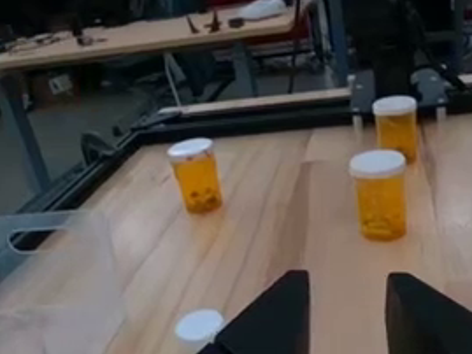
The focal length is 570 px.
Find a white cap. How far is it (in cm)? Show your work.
Position in the image: (381, 163)
Opposite edges: (350, 163), (404, 163)
Span in the image = 404 - 350 = 54 px
Real span ≈ 4.4 cm
Distance from the camera = focal length * real span / span in the image = 570 * 4.4 / 54 = 46.4 cm
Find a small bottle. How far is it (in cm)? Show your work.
Position in the image: (190, 155)
Opposite edges: (188, 141), (203, 212)
Span in the image = sqrt((203 - 188)^2 + (212 - 141)^2) = 73 px
Real span ≈ 7.2 cm
Distance from the camera = focal length * real span / span in the image = 570 * 7.2 / 73 = 56.2 cm
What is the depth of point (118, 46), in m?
2.157
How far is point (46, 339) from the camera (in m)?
0.412
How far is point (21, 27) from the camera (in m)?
0.310
